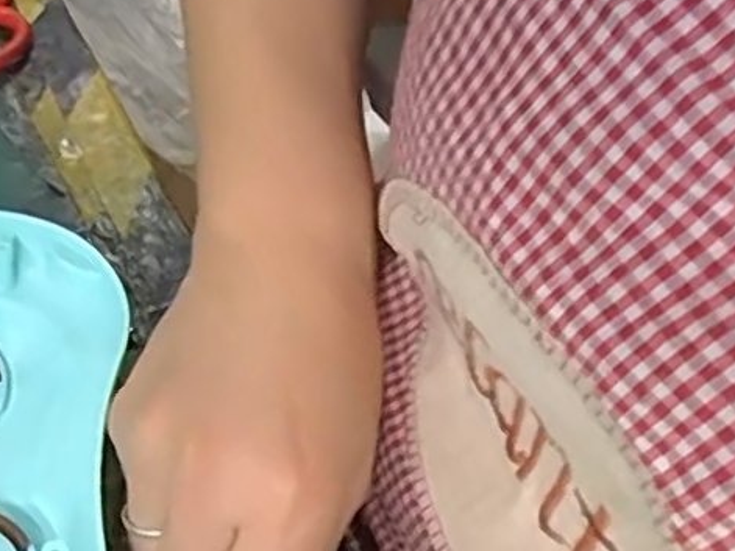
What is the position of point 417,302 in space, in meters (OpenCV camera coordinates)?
(0.014, 0.008, 0.286)

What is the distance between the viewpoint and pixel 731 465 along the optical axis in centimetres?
15.9

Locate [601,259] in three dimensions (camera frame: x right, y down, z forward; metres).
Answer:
(0.040, -0.002, 0.175)

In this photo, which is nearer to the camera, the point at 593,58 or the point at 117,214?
the point at 593,58

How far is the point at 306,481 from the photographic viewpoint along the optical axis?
22.0 centimetres

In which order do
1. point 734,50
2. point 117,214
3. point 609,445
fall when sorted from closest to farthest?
point 734,50 → point 609,445 → point 117,214

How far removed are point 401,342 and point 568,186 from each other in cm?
11.5

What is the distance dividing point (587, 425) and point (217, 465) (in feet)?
0.28

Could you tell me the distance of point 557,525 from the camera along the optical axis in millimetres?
220

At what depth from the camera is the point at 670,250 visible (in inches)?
6.60

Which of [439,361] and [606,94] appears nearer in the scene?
[606,94]

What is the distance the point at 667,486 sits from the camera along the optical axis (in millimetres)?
169

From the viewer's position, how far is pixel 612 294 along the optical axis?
17.2 centimetres

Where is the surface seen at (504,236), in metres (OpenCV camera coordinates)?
(0.025, -0.007, 0.190)

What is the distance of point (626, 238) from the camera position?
172 mm

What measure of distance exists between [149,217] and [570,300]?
0.27 metres

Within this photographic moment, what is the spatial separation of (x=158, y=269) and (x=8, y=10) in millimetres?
186

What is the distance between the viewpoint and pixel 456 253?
0.21m

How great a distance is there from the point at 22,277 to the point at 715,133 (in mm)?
221

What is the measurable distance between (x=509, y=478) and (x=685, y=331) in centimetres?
8.3

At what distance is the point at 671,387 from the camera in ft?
0.54

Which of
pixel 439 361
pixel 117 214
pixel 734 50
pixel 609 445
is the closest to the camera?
pixel 734 50

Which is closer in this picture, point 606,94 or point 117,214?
point 606,94
